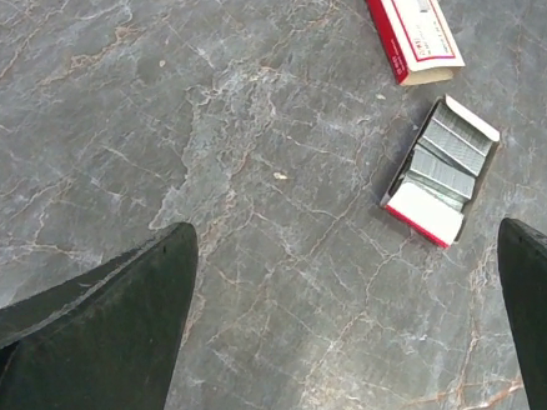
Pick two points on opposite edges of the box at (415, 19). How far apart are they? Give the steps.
Physical size ≈ 3.7 cm
Endpoints: (379, 34), (440, 10)
Apparent size = √((440 − 379)² + (34 − 10)²) = 66 px
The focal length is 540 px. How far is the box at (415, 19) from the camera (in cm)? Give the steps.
Distance from the camera = focal length × physical size / apparent size = 540 × 3.7 / 66 = 30.3 cm
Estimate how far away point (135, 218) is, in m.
0.217
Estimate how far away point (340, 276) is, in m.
0.240
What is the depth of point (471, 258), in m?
0.269
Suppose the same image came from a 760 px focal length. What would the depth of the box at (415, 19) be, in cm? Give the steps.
Distance from the camera = focal length × physical size / apparent size = 760 × 3.7 / 66 = 42.6 cm
